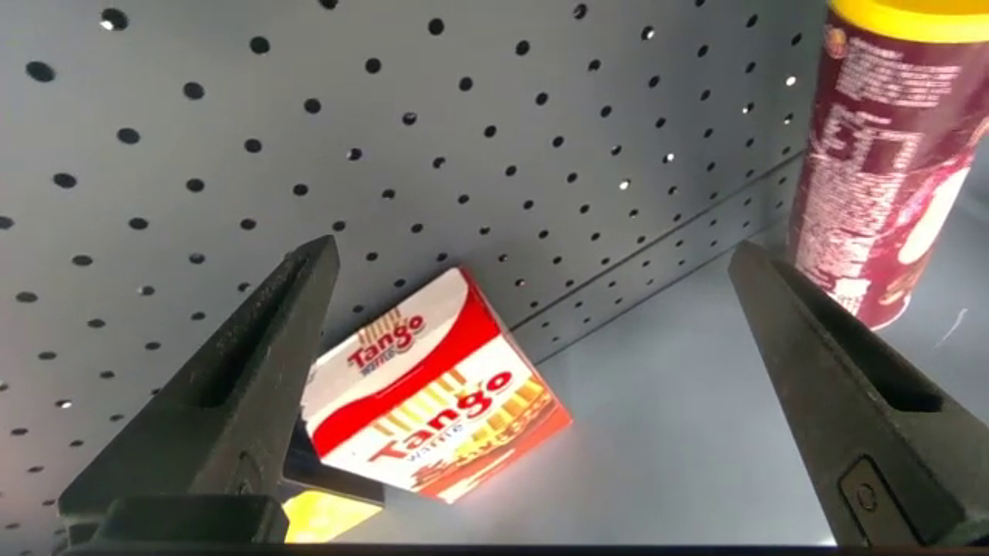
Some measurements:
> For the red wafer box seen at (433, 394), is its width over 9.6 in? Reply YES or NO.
NO
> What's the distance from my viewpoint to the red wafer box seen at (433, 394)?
22.9 cm
